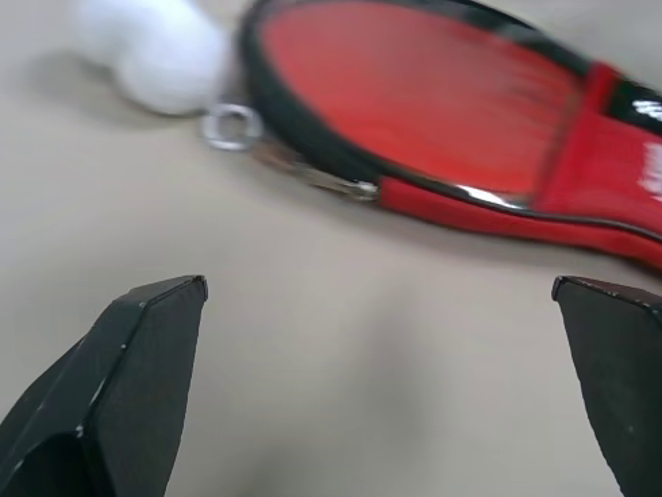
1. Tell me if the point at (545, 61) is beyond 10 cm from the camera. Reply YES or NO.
YES
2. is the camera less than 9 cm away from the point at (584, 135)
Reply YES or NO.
NO
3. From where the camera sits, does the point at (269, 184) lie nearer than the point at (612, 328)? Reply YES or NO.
NO
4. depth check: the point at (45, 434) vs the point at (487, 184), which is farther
The point at (487, 184)
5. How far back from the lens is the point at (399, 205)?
18.8 cm
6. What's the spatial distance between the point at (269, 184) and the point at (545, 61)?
15.7 cm
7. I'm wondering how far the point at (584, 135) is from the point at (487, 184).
6.1 cm
